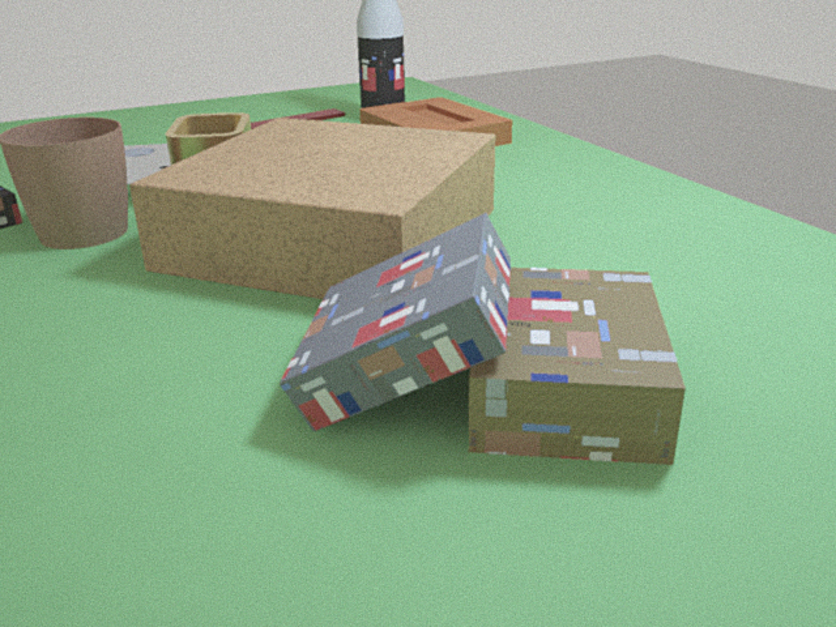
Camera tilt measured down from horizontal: 27 deg
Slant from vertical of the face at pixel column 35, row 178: 5 deg
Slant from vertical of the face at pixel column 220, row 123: 0 deg
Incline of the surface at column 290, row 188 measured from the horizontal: 0 deg
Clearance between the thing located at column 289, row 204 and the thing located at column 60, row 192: 47 mm
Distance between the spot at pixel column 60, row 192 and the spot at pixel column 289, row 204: 173 mm
